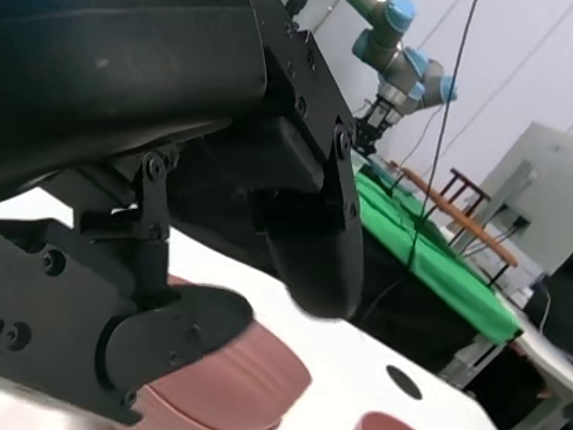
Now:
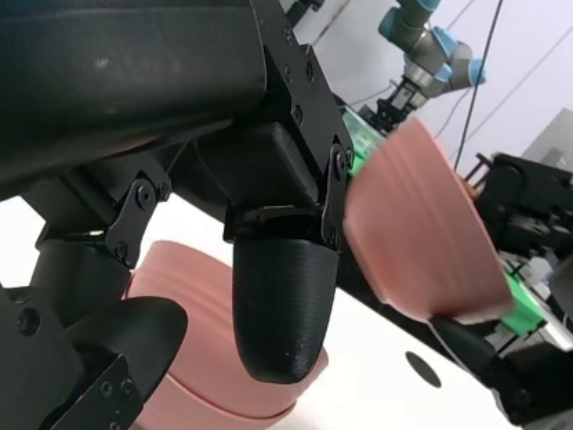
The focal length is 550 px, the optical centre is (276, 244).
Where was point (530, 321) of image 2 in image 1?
[507, 330]
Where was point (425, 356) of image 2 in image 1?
[406, 368]
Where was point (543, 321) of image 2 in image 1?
[519, 330]
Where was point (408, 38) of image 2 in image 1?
[381, 58]
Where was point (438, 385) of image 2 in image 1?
[419, 397]
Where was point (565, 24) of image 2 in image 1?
[531, 41]
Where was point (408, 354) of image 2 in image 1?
[388, 368]
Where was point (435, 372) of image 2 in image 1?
[416, 384]
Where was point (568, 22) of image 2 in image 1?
[534, 39]
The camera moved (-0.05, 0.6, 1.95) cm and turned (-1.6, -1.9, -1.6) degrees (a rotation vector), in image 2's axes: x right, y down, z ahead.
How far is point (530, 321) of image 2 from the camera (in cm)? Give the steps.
In image 1: (507, 330)
Lens distortion: small
With the camera's turn undone = (507, 330) rotated by (1.6, 1.9, 1.6) degrees = (525, 322)
Disparity in x = 525 - 530 = -5 px, too small to triangulate
Depth by eye ~ 111.4 cm
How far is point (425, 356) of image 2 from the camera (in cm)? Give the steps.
In image 1: (406, 368)
Lens distortion: small
With the camera's turn undone = (406, 368) rotated by (1.6, 1.9, 1.6) degrees = (421, 357)
Disparity in x = 421 - 425 = -4 px, too small to triangulate
Depth by eye ~ 71.3 cm
